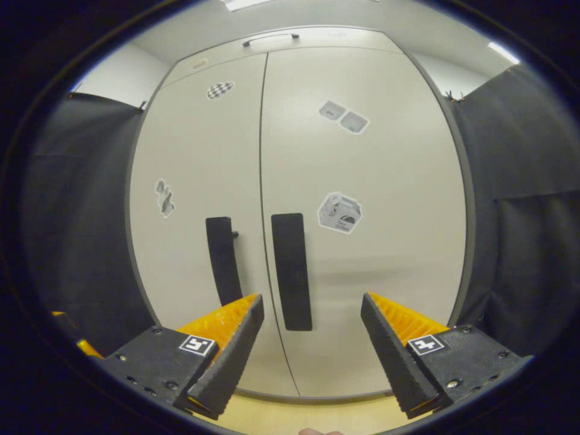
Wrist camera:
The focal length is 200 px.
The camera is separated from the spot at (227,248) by 188 mm.
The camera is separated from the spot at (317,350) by 210 mm.
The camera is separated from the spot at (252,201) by 217 mm.
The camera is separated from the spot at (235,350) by 71 mm.
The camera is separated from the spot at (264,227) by 217 mm.
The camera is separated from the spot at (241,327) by 92 mm.
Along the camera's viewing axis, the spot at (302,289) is 184 mm out.
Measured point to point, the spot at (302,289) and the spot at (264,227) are 88 mm apart.
